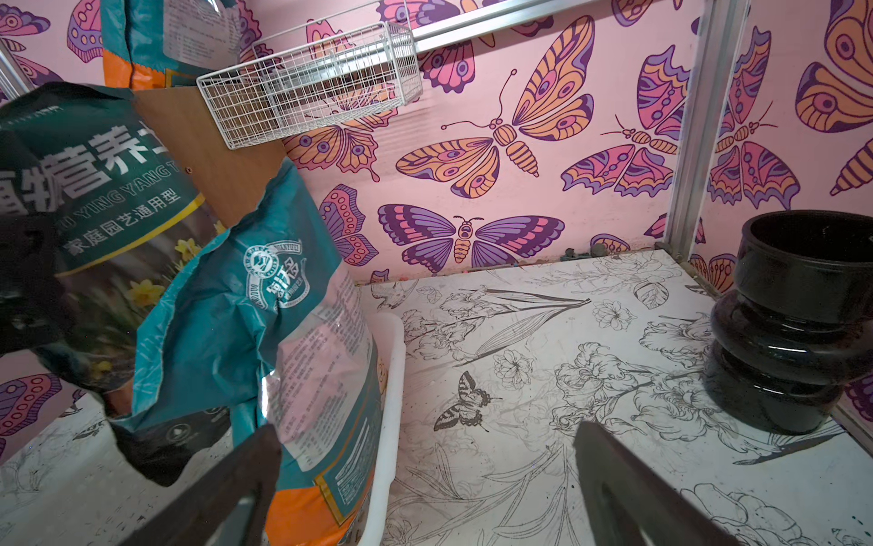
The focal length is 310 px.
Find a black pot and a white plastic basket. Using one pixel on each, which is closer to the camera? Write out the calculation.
Black pot: pixel (792, 326), depth ≈ 26.0 cm
White plastic basket: pixel (328, 82), depth ≈ 52.8 cm
Comparison: 26.0 < 52.8
Closer: black pot
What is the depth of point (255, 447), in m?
0.084
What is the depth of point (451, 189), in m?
0.611
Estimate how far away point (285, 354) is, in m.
0.199
